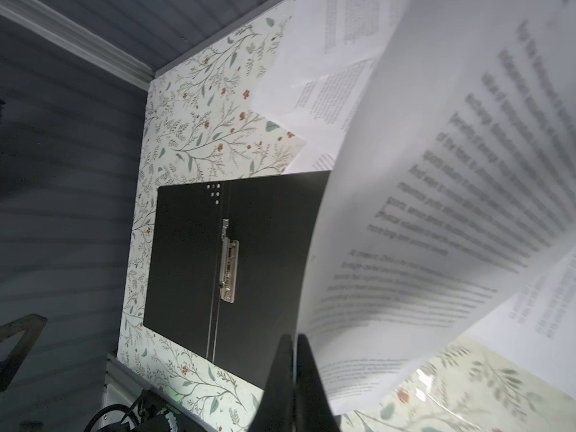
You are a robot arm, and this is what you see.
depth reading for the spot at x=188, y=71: 23.0 inches
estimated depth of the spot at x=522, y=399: 8.4 inches
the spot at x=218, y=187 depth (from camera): 18.7 inches
